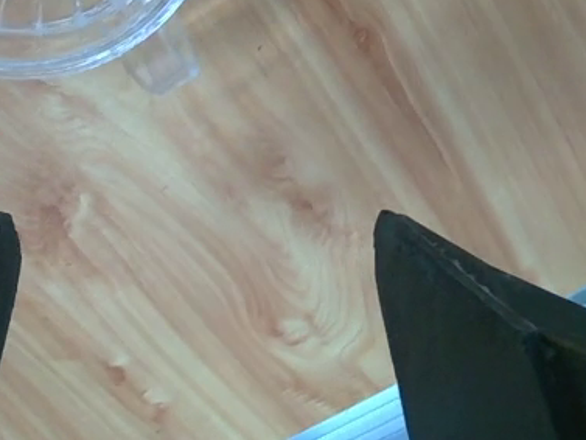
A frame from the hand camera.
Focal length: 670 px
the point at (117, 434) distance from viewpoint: 32.5 cm
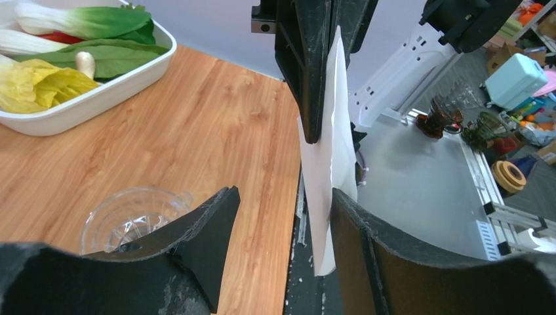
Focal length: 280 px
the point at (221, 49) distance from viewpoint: 80.8 cm
